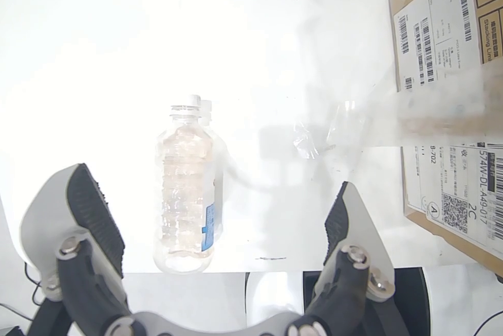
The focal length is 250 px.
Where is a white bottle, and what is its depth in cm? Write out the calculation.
Position in the image: (185, 153)
Edges: (183, 273), (187, 97)
Size in the image = sqrt((187 - 183)^2 + (273 - 97)^2) = 176 px
Actual size ≈ 17.6 cm
Distance from the camera = focal length * actual size / size in the image = 250 * 17.6 / 176 = 25.0 cm
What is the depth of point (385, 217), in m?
0.277
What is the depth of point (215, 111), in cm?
27.6
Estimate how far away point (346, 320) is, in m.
0.066
